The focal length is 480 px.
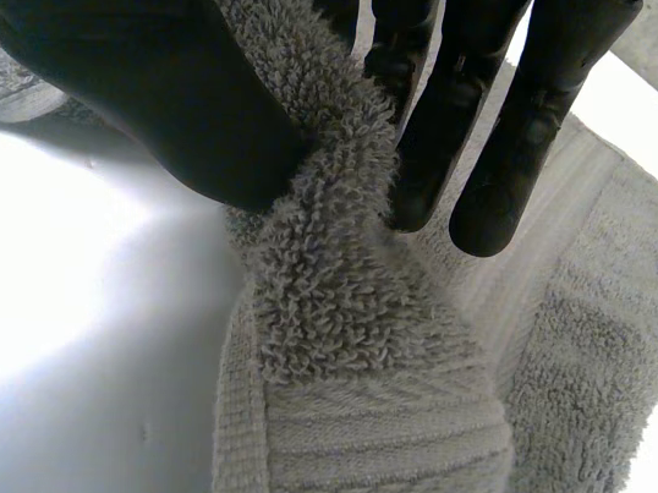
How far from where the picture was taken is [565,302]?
20.3 centimetres

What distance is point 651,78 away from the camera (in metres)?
0.550

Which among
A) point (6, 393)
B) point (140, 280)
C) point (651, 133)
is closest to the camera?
point (6, 393)

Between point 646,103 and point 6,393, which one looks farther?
point 646,103

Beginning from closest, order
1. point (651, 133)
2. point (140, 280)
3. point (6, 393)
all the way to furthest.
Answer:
point (6, 393)
point (140, 280)
point (651, 133)

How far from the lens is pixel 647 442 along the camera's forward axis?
182 mm

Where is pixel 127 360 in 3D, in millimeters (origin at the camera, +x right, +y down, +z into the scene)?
(-52, 29, 124)

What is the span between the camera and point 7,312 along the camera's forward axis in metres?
0.120

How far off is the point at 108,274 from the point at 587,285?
19.6 cm

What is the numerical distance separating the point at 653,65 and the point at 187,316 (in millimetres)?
626

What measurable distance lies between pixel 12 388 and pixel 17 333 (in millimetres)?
14

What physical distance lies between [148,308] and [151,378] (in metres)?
0.020

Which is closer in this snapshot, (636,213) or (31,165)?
(31,165)

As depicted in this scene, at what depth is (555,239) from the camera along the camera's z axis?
9.18 inches

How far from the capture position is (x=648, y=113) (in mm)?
473

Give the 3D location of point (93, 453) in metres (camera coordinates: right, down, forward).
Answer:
(-0.054, 0.047, 0.110)

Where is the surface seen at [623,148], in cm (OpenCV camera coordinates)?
(23.0, -7.6, 37.0)

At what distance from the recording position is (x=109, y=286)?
13.3 cm

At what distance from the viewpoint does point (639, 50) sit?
0.552 metres

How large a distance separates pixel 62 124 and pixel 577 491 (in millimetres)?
209

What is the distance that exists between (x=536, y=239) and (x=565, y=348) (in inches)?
2.31

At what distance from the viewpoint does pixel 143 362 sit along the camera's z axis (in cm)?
12.5

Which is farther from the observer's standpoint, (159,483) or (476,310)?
(476,310)
